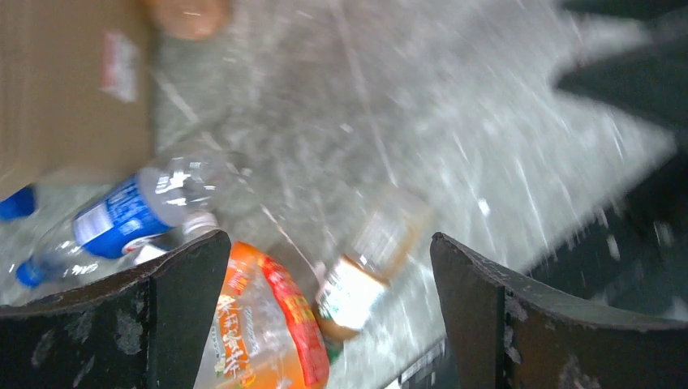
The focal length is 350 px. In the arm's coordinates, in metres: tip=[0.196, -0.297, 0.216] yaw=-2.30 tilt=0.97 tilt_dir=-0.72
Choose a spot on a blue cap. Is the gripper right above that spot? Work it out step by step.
Blue cap: pixel (29, 275)
Going straight down, the gripper lands at: (340, 230)
Error right in the image ≈ -0.294 m
Error up in the image ≈ -0.047 m
Image right, in the arm's axes = (cos(yaw), sin(yaw)) = (cos(-2.30), sin(-2.30)) = (-0.666, -0.746)
Image up, in the arm's axes = (-sin(yaw), cos(yaw)) = (0.746, -0.666)
Move = error right * image right + error up * image up = -0.294 * (-0.666, -0.746) + (-0.047) * (0.746, -0.666) = (0.161, 0.251) m
Goal = tip + move = (0.196, -0.297) + (0.161, 0.251) = (0.357, -0.046) m
Length of the move = sqrt(0.161^2 + 0.251^2) = 0.298 m
Lined up (within 0.02 m)? 0.298 >= 0.02, so no
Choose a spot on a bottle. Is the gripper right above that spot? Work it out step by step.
Bottle: pixel (364, 271)
Going straight down, the gripper lands at: (340, 230)
Error right in the image ≈ 0.022 m
Error up in the image ≈ -0.034 m
Image right, in the arm's axes = (cos(yaw), sin(yaw)) = (cos(-2.30), sin(-2.30)) = (-0.666, -0.746)
Image up, in the arm's axes = (-sin(yaw), cos(yaw)) = (0.746, -0.666)
Move = error right * image right + error up * image up = 0.022 * (-0.666, -0.746) + (-0.034) * (0.746, -0.666) = (-0.040, 0.006) m
Goal = tip + move = (0.196, -0.297) + (-0.040, 0.006) = (0.156, -0.291) m
Length of the move = sqrt((-0.040)^2 + 0.006^2) = 0.040 m
Lined up (within 0.02 m)? 0.040 >= 0.02, so no
